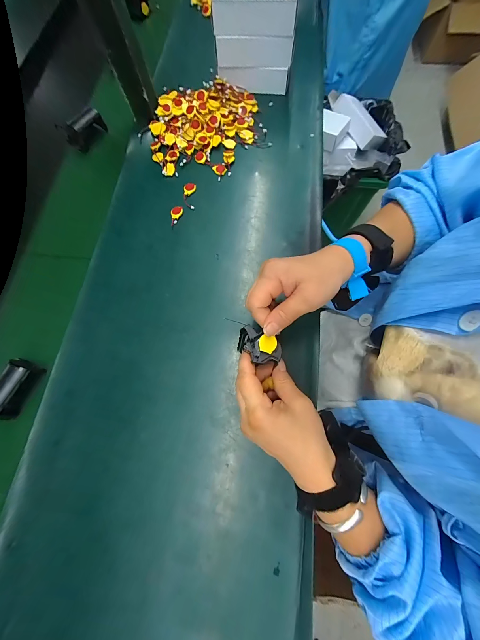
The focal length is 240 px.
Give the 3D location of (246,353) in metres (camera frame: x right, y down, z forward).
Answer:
(0.007, 0.036, 0.259)

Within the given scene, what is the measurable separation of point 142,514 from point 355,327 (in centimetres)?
37.0

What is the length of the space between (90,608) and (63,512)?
0.330 feet

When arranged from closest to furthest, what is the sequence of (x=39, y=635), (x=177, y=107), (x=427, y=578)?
1. (x=427, y=578)
2. (x=39, y=635)
3. (x=177, y=107)

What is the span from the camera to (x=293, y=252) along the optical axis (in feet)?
1.226

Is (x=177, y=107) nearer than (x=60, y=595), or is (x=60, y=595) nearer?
(x=60, y=595)

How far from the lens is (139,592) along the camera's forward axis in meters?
0.259

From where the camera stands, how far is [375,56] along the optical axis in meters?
0.728

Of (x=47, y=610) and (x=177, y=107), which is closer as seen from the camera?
(x=47, y=610)

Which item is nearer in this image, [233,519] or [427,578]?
[427,578]

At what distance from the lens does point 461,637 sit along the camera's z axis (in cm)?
17.6

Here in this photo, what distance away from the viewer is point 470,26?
1.373 m

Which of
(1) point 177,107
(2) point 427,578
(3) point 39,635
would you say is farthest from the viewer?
(1) point 177,107

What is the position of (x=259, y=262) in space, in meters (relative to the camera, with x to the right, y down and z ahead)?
(0.031, -0.089, 0.369)

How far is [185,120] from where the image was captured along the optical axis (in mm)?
447

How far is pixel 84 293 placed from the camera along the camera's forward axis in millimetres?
362

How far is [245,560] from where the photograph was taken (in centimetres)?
26.3

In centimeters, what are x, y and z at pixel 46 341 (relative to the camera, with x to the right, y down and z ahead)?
(-30.3, 3.4, 37.4)

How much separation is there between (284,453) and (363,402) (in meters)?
0.099

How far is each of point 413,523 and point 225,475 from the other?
185 mm

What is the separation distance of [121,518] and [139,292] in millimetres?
284

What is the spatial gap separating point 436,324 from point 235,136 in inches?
18.06

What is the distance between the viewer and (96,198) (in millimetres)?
522
